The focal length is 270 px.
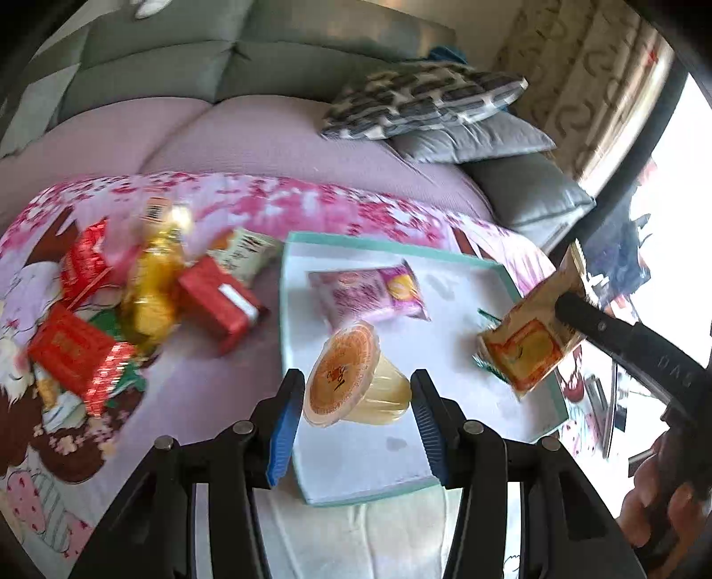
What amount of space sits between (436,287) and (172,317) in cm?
27.1

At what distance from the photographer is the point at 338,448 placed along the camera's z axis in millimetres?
179

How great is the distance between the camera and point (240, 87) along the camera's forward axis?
606mm

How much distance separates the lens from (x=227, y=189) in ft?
1.001

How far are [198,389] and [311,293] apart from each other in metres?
0.132

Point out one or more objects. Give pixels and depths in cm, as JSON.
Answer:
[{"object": "pink packet", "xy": [368, 290], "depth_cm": 22.8}, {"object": "jelly cup", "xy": [351, 383], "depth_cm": 9.3}]

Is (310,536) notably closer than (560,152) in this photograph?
Yes

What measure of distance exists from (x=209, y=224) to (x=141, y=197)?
0.422 ft

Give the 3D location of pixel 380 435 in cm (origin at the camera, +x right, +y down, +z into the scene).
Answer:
(2.0, 9.9, 19.4)

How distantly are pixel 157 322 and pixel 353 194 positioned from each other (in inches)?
12.12

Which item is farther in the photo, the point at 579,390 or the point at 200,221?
the point at 579,390

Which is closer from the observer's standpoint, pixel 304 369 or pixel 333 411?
pixel 333 411

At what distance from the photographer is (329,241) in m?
0.267

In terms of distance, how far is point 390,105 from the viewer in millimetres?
418

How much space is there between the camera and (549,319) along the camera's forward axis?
0.453ft

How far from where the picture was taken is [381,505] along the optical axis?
161mm

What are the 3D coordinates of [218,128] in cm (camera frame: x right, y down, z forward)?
(-27.0, -35.1, 40.6)

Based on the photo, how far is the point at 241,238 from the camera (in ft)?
0.798
